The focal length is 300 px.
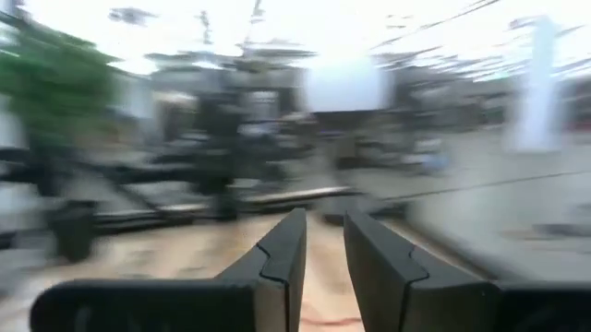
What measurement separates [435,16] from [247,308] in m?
3.835

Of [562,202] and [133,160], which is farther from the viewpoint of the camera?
[562,202]

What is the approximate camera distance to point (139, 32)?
243.2 cm

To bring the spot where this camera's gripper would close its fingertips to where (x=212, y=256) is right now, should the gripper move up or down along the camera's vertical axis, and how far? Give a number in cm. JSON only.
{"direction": "down", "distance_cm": 14.8}

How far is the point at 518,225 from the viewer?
2.692 meters

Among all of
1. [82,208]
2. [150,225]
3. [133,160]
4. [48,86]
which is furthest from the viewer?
[133,160]

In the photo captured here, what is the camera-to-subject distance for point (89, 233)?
1.897 ft

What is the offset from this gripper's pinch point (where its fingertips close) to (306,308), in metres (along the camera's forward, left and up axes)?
(0.297, -0.003, -0.172)

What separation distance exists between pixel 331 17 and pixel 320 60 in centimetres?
207.7

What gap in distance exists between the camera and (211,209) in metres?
0.750

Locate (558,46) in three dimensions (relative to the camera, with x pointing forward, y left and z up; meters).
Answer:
(3.009, -2.639, 1.223)

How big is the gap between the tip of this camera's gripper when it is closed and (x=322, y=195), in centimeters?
75.6

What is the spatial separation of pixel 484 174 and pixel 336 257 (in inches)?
163.91

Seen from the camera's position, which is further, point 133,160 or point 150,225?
point 133,160

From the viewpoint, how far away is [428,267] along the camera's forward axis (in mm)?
64

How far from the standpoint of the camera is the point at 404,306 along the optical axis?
6.0 centimetres

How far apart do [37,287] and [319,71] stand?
637 millimetres

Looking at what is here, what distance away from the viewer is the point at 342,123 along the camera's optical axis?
0.671 metres

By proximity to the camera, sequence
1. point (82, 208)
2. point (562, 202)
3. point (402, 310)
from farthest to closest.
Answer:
point (562, 202) > point (82, 208) > point (402, 310)

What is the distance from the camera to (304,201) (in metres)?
0.821

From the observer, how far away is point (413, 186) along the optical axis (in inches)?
155.88

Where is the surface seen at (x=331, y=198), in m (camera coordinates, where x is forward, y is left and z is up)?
(0.797, -0.094, -0.082)

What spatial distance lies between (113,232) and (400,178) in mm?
4122

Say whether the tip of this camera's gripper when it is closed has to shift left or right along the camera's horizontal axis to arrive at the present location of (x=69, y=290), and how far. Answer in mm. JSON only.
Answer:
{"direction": "left", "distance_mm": 38}

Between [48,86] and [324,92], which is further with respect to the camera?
[324,92]

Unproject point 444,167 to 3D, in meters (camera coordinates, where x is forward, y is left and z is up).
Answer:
(4.255, -2.104, 0.005)

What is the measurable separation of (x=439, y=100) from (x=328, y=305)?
4.321 meters
